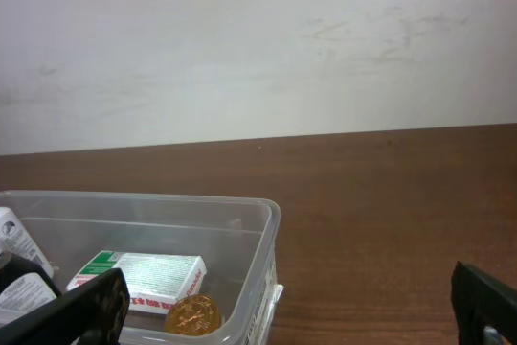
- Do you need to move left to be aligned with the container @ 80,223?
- Yes
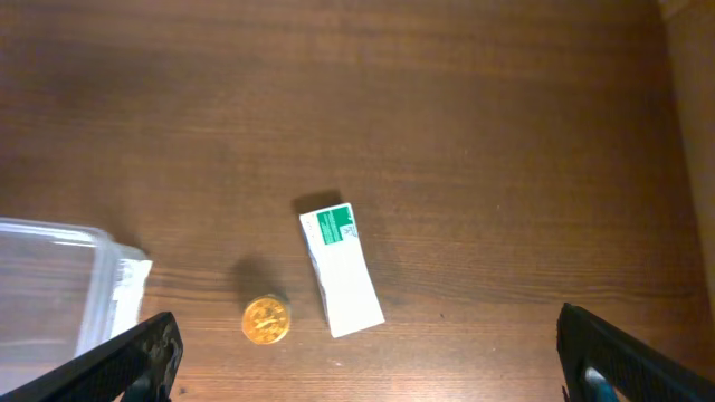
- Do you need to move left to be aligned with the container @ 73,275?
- Yes
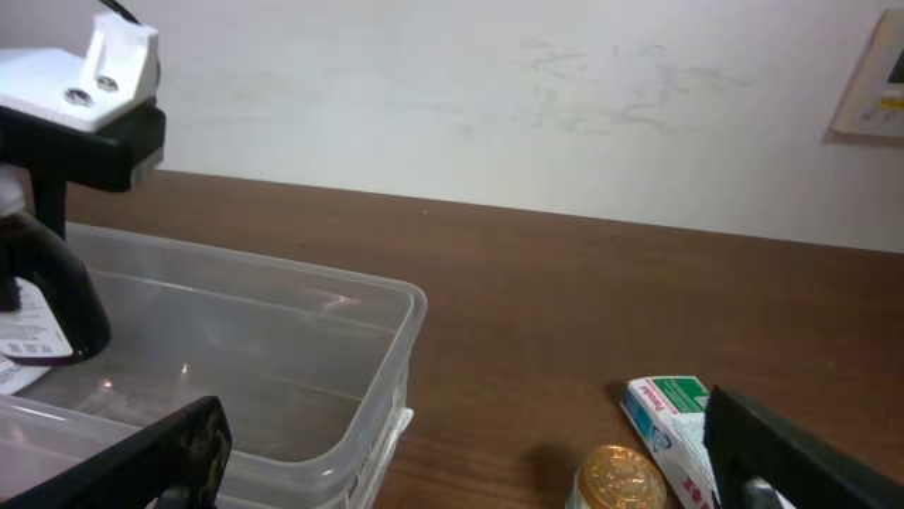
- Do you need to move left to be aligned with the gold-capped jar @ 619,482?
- No
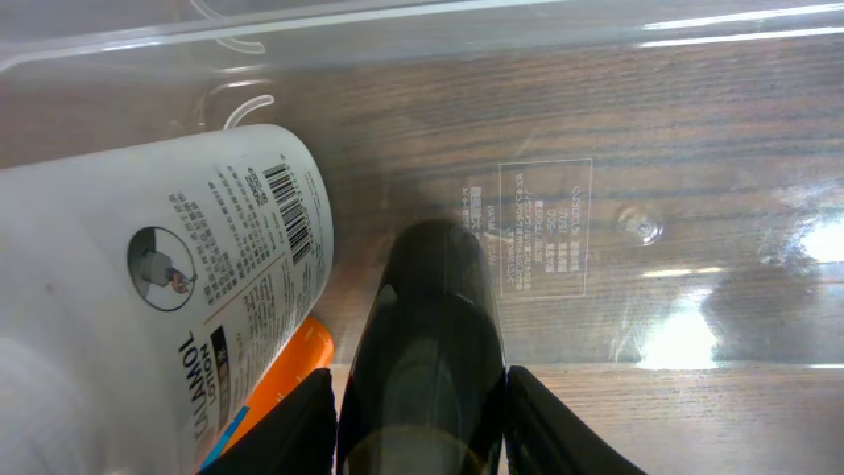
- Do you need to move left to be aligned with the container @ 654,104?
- No
